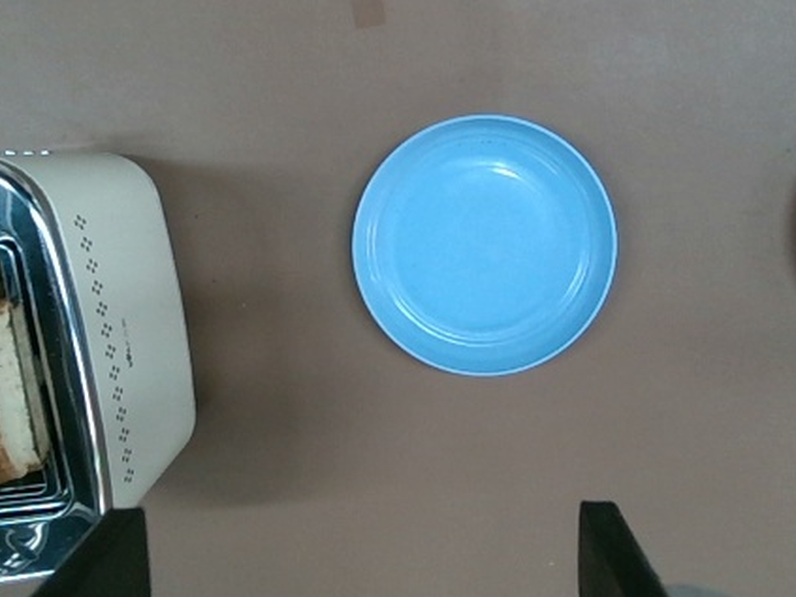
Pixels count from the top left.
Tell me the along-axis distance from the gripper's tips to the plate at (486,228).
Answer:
40.5 cm
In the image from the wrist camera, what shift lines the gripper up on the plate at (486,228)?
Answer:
Right 6.5 cm / up 3.9 cm
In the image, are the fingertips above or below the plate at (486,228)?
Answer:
Below
